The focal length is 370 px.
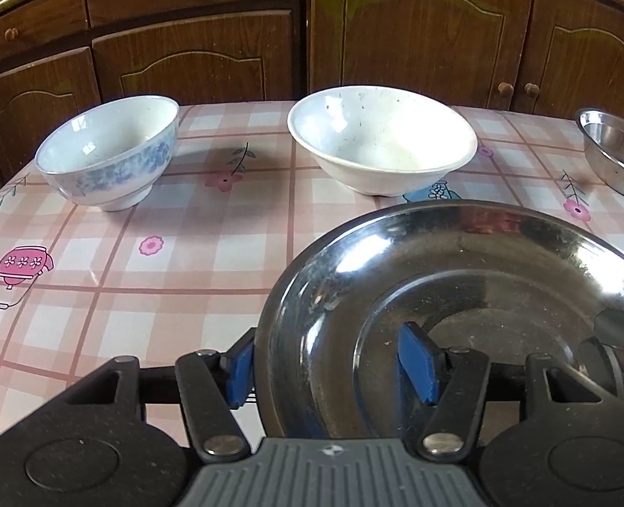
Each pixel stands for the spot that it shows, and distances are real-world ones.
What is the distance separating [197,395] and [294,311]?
81 mm

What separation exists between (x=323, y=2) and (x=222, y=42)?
0.174 m

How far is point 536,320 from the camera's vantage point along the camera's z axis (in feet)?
0.542

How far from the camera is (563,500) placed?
0.038 metres

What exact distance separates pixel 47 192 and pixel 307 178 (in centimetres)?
26.5

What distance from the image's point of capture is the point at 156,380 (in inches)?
3.54

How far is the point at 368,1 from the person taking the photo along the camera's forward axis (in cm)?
46.8

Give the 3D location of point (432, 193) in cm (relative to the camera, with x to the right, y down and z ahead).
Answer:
(10.0, -5.0, 29.4)

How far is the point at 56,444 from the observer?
5.1 cm

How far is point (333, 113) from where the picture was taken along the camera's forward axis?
0.318 meters

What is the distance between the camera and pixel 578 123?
0.323m

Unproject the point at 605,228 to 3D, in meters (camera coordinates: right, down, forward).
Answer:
(0.274, -0.023, 0.267)

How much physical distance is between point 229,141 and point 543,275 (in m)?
0.301

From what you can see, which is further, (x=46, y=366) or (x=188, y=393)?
(x=46, y=366)

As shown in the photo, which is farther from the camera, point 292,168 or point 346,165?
point 292,168

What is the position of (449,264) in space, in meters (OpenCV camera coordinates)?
(0.073, 0.006, 0.190)

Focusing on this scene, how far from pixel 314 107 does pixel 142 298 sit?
8.25 inches

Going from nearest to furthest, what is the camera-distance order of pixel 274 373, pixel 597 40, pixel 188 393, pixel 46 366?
pixel 188 393 → pixel 274 373 → pixel 46 366 → pixel 597 40

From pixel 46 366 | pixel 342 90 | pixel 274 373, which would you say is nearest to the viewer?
pixel 274 373

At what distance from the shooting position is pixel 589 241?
0.167 meters

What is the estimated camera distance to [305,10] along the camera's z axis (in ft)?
1.640

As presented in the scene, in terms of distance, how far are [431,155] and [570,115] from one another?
523mm

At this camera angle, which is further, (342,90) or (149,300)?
(342,90)
